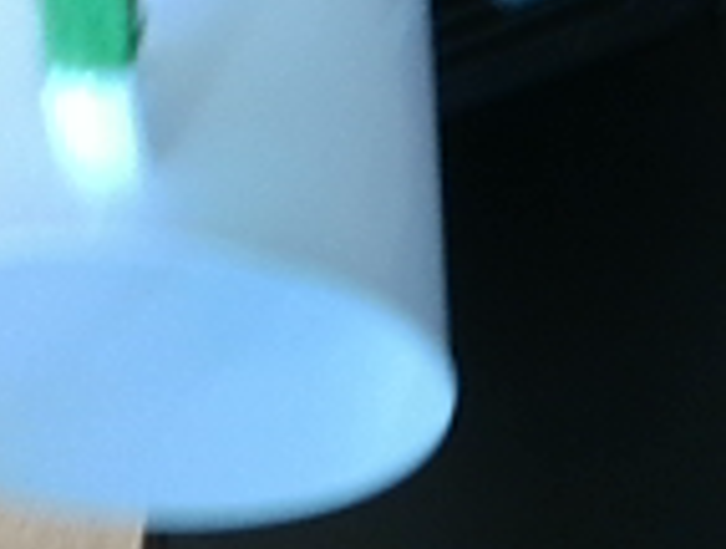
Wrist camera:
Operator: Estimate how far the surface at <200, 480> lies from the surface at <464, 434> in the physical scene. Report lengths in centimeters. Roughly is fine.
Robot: 5 cm.
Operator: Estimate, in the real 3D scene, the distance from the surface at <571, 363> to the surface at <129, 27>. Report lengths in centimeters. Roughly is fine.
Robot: 11 cm.
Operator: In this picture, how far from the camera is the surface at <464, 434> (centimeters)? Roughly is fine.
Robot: 23 cm.
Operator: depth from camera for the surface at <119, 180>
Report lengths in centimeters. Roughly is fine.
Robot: 15 cm.
